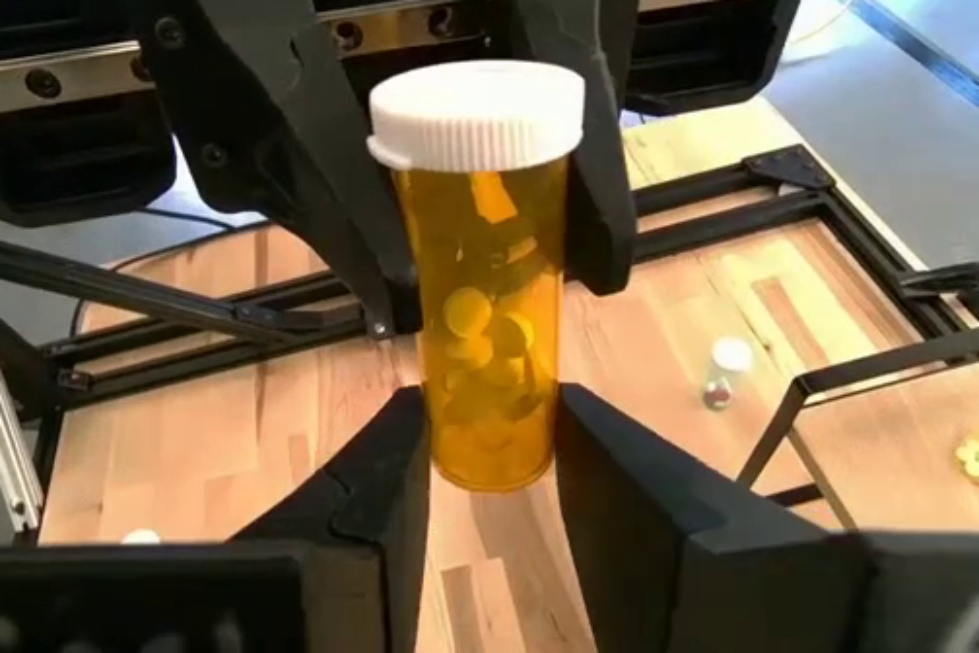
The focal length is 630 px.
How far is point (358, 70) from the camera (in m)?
0.124
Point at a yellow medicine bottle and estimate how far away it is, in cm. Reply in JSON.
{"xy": [476, 121], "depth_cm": 7.4}
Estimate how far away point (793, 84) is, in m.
1.949
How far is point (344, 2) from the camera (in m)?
0.115
